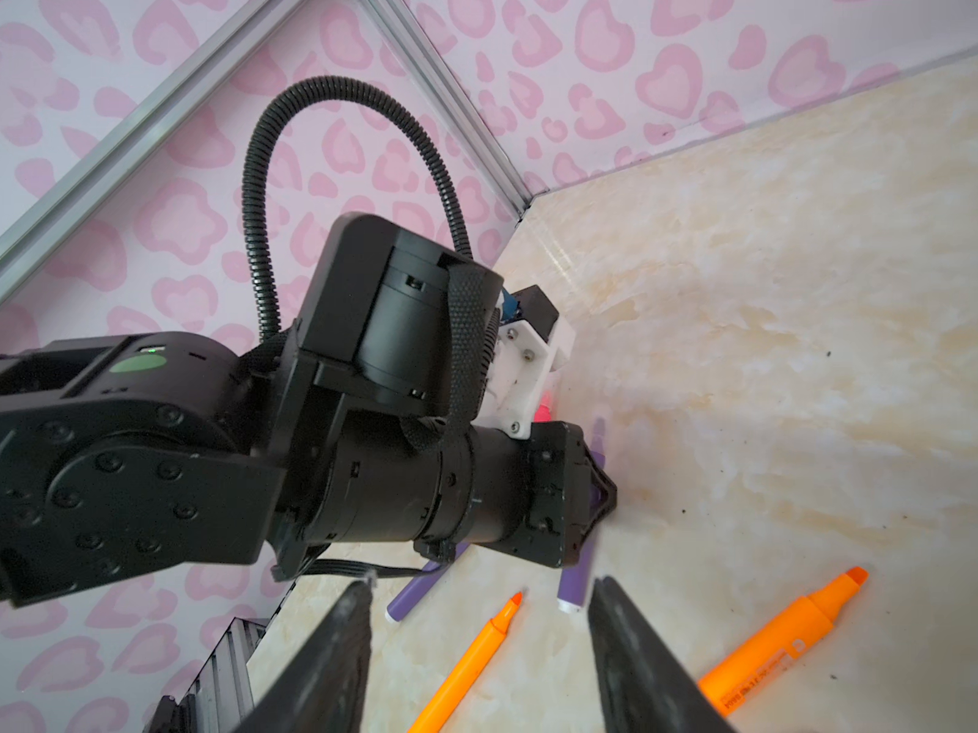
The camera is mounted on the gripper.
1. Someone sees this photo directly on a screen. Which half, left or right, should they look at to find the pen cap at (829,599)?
right
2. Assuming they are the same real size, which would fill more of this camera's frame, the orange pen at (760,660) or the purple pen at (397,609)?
the orange pen
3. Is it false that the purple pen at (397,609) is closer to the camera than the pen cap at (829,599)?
yes
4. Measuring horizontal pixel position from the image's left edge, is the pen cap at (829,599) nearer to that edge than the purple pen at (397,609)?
no
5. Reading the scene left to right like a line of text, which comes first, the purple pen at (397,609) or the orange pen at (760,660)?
the purple pen
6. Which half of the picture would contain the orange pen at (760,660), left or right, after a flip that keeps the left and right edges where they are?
right
